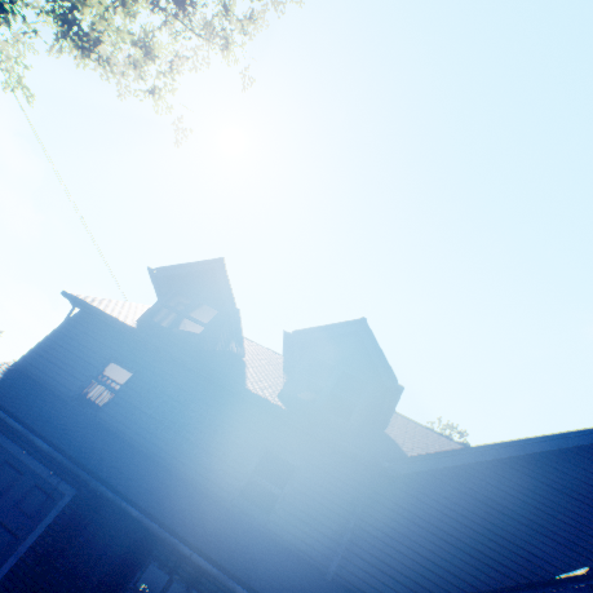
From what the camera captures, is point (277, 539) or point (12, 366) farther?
point (12, 366)

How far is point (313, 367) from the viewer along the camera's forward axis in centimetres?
1257

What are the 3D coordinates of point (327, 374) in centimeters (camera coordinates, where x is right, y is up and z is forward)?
(95, -253, 1308)

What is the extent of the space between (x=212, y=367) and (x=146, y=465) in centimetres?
293

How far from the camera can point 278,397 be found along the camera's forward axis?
35.4ft

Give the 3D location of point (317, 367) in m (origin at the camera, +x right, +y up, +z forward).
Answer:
(0.60, -2.24, 12.63)

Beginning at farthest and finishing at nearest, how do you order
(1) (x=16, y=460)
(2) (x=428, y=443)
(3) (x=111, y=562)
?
(2) (x=428, y=443) → (1) (x=16, y=460) → (3) (x=111, y=562)

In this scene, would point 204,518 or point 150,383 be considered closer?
point 204,518

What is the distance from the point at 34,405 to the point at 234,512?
5319 mm

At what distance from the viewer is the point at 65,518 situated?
8476mm

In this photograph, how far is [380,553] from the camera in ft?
27.1

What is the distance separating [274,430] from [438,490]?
3.92m

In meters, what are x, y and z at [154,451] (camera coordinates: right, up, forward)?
(-3.38, -3.70, 9.51)

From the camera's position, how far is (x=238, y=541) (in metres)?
7.74

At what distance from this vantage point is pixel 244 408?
10.3 m

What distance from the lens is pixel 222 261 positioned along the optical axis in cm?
1336

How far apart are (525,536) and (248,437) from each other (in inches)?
246

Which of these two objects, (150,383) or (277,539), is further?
(150,383)

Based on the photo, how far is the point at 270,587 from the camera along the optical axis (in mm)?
6936

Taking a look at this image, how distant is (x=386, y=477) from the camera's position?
9191mm

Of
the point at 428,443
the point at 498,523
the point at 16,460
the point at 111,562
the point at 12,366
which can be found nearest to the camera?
the point at 111,562

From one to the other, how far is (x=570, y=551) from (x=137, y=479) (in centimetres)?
897

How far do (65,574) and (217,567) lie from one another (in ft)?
11.0
